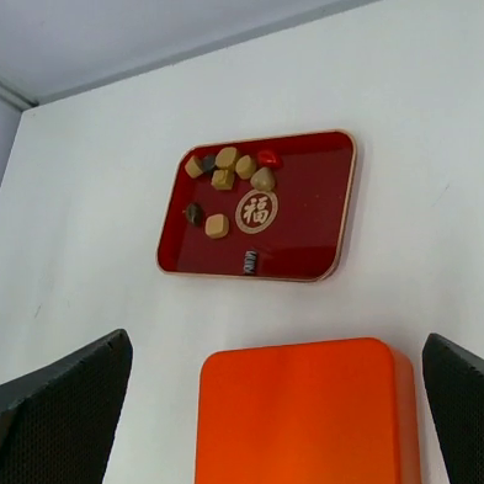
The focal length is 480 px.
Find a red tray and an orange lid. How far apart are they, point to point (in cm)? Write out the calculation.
Red tray: at (297, 245), depth ≈ 50.8 cm
Orange lid: at (308, 479), depth ≈ 36.8 cm
Difference across the image ≈ 19.0 cm
Depth difference = 50.8 − 36.8 = 14.0 cm
Straight-line distance = √(difference across the image² + depth difference²) = √(19.0² + 14.0²) = 23.6 cm
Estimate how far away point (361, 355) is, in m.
0.38
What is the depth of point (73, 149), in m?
0.76
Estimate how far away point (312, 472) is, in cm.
36.9
